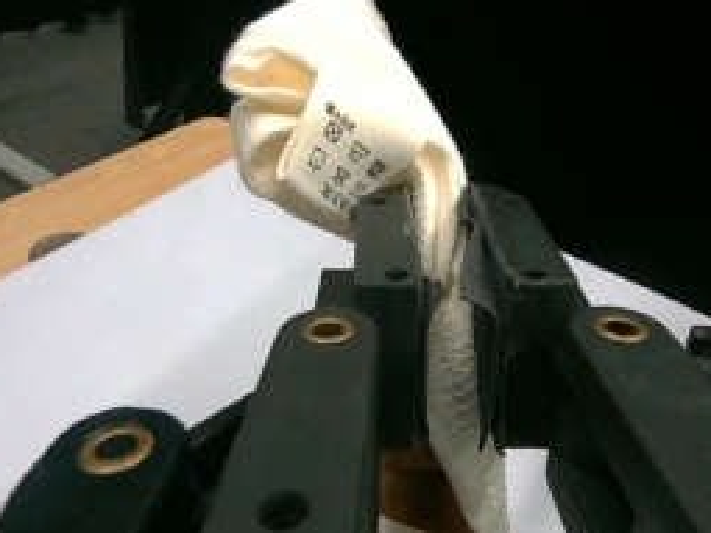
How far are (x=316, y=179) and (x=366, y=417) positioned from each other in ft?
0.145

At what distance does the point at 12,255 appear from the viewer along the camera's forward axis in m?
0.454

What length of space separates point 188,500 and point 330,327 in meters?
0.025

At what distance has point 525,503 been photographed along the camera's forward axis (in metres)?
0.328

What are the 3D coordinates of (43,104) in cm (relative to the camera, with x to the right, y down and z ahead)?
(-98.7, -51.3, 197.7)

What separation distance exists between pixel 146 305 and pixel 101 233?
8.8 centimetres

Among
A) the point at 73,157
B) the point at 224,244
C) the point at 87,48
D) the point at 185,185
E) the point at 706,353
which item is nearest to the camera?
the point at 706,353

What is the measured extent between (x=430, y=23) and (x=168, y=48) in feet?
2.666

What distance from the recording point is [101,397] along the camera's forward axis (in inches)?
13.65

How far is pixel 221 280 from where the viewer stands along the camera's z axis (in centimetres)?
43.4

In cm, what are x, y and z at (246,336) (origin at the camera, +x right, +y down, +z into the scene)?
(-6.9, 4.5, 39.6)

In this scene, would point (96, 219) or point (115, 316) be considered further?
point (96, 219)

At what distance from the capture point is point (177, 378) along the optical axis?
0.363 metres

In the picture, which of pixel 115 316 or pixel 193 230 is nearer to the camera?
pixel 115 316

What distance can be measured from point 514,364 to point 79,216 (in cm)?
49.1

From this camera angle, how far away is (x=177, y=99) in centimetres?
150.0

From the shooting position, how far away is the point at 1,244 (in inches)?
18.14

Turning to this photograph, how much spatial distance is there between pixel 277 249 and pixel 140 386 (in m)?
0.154

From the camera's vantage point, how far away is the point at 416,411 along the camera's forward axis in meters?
0.083

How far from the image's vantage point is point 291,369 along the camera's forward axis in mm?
68

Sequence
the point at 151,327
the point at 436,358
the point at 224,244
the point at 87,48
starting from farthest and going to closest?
1. the point at 87,48
2. the point at 224,244
3. the point at 151,327
4. the point at 436,358

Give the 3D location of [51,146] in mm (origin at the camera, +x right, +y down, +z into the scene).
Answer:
(-870, -345, 1791)

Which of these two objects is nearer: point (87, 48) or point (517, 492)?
point (517, 492)
